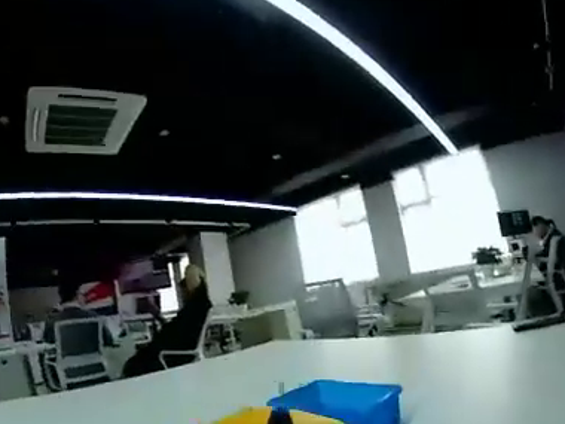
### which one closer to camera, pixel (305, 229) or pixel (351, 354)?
pixel (351, 354)

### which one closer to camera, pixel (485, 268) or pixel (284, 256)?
pixel (485, 268)

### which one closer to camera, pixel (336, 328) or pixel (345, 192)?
pixel (336, 328)

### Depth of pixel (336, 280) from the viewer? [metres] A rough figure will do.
2.4m

